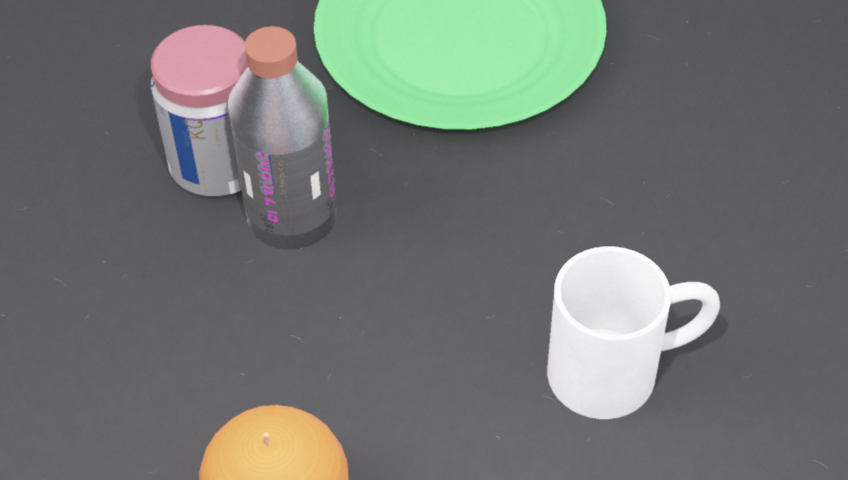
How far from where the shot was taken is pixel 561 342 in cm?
87.4

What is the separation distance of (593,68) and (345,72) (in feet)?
0.575

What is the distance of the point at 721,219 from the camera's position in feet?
3.288

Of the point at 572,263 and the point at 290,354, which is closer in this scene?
the point at 572,263

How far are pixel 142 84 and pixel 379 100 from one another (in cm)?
17.5

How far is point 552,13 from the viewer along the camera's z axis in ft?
3.660

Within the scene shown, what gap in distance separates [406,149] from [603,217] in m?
0.145

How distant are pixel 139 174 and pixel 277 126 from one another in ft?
0.559

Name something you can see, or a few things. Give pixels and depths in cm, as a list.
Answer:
- jar [198,106]: 94.8 cm

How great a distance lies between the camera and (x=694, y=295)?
34.54 inches

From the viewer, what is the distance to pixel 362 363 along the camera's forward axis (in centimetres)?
93.5

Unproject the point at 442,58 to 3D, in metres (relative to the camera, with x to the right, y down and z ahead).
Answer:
(0.013, -0.131, 1.093)

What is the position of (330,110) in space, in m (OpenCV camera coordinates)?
(-0.066, -0.092, 1.068)

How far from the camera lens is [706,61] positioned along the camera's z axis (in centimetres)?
109.4

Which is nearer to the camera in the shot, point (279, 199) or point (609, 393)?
point (609, 393)

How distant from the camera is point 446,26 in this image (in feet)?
3.655

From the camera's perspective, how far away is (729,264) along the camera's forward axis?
3.211 ft

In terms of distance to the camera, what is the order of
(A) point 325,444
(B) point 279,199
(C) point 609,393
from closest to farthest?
(A) point 325,444 → (C) point 609,393 → (B) point 279,199
